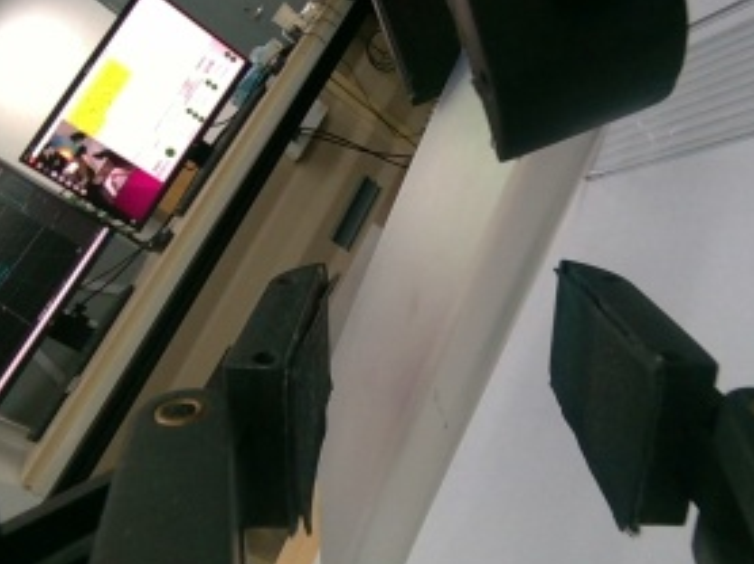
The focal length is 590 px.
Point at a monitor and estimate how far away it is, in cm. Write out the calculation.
Position in the image: (153, 85)
Edges: (80, 194), (197, 24)
Span in the image = √((197 − 80)² + (194 − 24)²) = 206 px
Physical span ≈ 59.7 cm
Distance from the camera = focal length × physical span / span in the image = 590 × 59.7 / 206 = 171.0 cm
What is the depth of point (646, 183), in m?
0.336
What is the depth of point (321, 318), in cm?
9.2
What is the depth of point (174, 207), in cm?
179.9
